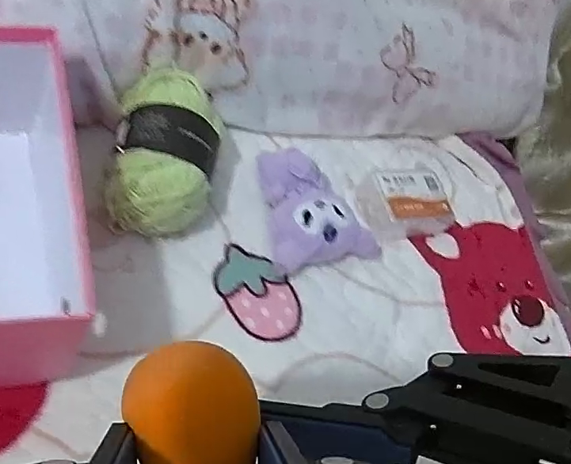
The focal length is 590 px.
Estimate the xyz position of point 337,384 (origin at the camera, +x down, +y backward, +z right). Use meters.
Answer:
(0.114, -0.439, 0.041)

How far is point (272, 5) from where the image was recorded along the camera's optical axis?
0.470 m

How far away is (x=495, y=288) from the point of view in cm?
57.3

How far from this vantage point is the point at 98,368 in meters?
0.362

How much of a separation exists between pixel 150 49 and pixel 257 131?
133 mm

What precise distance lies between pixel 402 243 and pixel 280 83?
18.3cm

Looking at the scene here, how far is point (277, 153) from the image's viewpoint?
1.634 feet

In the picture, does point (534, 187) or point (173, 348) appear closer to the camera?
point (173, 348)

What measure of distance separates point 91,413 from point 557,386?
28.2 centimetres

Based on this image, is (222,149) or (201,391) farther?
(222,149)

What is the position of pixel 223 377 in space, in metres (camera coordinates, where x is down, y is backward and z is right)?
(0.038, -0.153, -0.016)

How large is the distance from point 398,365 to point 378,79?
0.850ft

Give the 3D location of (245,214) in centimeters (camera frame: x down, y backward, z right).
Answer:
(-1.5, -48.1, -3.2)

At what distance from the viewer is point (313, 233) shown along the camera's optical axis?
46.3 cm

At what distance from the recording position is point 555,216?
3.198 feet

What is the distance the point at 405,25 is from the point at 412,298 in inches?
9.87

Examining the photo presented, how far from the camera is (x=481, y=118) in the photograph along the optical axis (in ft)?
2.078

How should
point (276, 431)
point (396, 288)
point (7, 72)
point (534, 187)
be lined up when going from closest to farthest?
point (276, 431), point (7, 72), point (396, 288), point (534, 187)

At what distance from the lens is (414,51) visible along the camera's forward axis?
54.2 centimetres

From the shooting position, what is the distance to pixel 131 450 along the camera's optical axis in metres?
0.135

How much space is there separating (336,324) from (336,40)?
9.63 inches

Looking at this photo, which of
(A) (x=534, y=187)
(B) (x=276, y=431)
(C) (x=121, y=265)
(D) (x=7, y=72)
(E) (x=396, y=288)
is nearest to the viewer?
(B) (x=276, y=431)

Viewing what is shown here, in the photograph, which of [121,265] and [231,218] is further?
[231,218]
